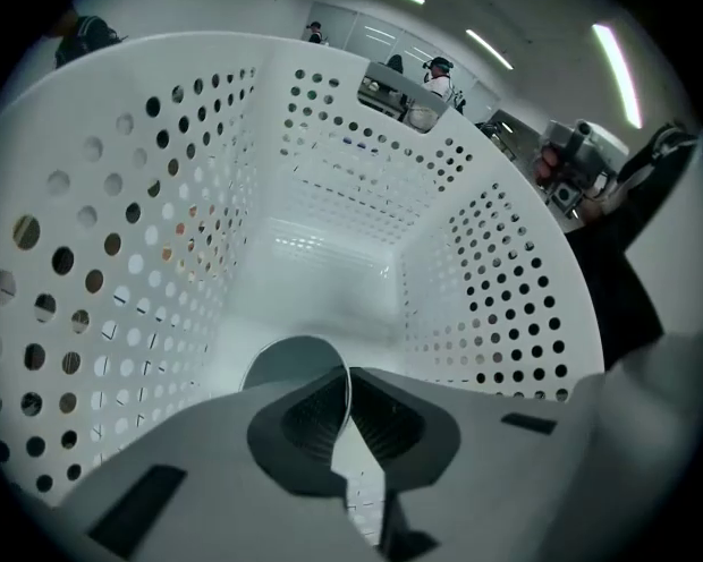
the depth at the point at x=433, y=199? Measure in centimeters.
approx. 19.9 centimeters
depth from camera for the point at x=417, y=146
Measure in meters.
approx. 0.145 meters
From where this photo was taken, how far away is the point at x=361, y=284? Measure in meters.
approx. 0.254 meters
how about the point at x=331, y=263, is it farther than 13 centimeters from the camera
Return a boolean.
true
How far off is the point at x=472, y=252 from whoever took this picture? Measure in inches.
approx. 6.5 inches
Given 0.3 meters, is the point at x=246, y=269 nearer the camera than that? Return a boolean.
true
